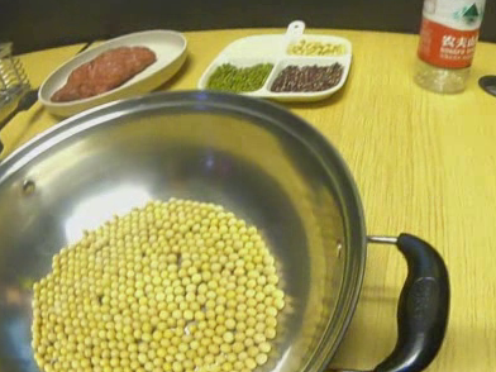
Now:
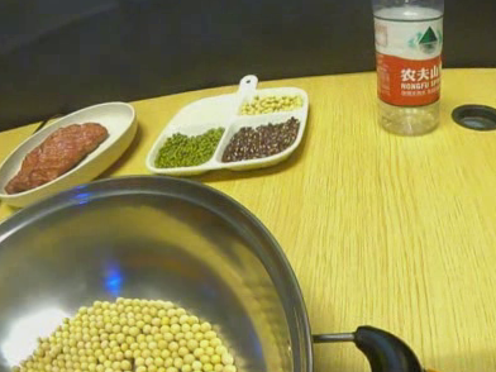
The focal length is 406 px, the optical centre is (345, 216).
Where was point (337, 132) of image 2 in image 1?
[375, 81]
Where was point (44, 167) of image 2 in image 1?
[93, 82]
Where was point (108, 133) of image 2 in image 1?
[156, 57]
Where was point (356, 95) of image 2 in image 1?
[394, 52]
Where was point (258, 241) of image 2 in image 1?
[324, 155]
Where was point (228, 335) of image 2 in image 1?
[272, 240]
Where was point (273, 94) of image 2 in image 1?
[319, 40]
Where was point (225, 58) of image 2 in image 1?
[275, 5]
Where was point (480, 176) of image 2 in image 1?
out of view
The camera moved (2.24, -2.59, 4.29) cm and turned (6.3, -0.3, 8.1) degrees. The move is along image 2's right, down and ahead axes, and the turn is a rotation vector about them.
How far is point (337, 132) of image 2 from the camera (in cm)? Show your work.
Match in image 1: (375, 81)
Lens distortion: too large to triangulate
Depth by eye ≈ 38.5 cm
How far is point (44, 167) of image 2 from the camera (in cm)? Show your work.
Match in image 1: (93, 82)
Lens distortion: too large to triangulate
Depth by eye ≈ 37.2 cm
